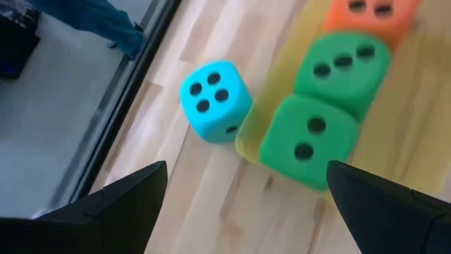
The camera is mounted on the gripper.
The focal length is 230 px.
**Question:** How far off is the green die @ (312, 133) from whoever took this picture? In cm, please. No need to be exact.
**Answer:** ~21cm

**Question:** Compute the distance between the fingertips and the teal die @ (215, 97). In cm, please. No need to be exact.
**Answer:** ~17cm

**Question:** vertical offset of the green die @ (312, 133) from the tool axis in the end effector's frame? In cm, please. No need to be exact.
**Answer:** 2cm down

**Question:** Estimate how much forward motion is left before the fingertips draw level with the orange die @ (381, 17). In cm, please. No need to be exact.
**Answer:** ~15cm

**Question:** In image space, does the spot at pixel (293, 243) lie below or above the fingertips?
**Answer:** below

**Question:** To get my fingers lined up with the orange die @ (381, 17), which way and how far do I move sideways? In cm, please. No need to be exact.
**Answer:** 14cm right

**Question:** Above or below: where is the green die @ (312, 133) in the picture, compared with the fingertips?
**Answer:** above

